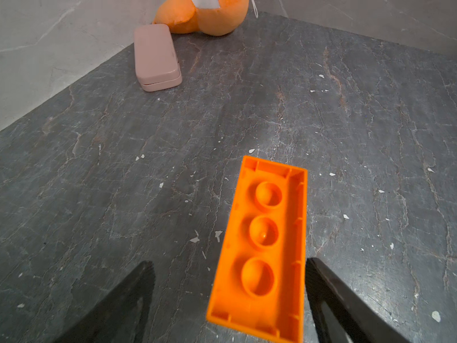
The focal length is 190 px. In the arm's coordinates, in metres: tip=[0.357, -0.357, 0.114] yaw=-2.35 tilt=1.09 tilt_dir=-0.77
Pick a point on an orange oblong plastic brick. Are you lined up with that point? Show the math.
Orange oblong plastic brick: at (256, 298)
Where the gripper would land if it went straight down: (230, 272)
Offset right in the image ≈ 0.010 m
Offset up in the image ≈ -0.011 m
Image right, in the arm's axes = (cos(yaw), sin(yaw)) = (cos(-2.35), sin(-2.35)) = (-0.703, -0.711)
Image up, in the arm's axes = (-sin(yaw), cos(yaw)) = (0.711, -0.703)
Move = offset right × image right + offset up × image up = 0.010 × (-0.703, -0.711) + (-0.011) × (0.711, -0.703) = (-0.015, 0.001) m
New position = tip + move = (0.357, -0.357) + (-0.015, 0.001) = (0.342, -0.356) m
Distance to move = √((-0.015)² + 0.001²) = 0.015 m
Lined up (within 0.02 m)? 0.015 < 0.02, so yes
